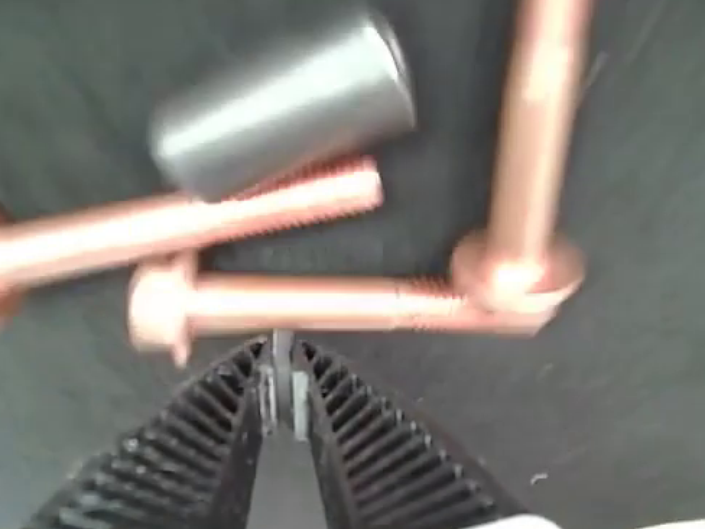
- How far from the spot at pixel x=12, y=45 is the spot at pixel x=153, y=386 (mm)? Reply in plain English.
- The distance separating the spot at pixel x=153, y=386 and the spot at pixel x=12, y=45 is roughly 80 mm.
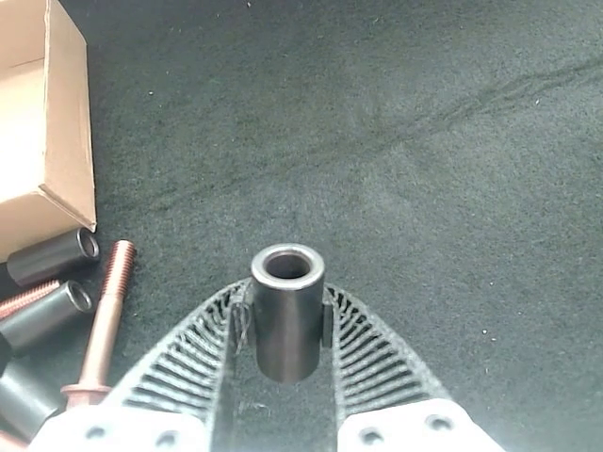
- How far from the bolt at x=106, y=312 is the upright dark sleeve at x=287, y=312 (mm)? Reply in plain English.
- The distance separating the upright dark sleeve at x=287, y=312 and the bolt at x=106, y=312 is roughly 112 mm.
